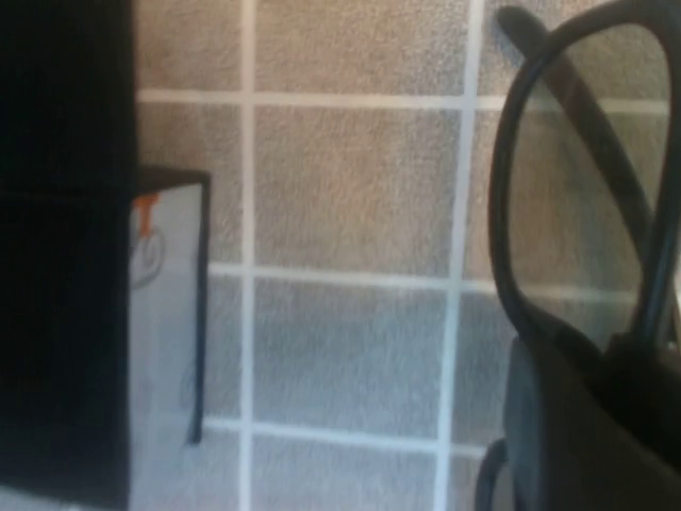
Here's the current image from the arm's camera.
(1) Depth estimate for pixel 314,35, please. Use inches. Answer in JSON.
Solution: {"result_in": 5.4}
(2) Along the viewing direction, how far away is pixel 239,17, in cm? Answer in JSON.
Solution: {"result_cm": 14.0}
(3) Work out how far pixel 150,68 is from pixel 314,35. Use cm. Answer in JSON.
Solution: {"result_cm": 3.8}
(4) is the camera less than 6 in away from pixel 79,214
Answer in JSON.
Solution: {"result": true}
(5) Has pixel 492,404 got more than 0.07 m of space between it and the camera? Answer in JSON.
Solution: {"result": true}
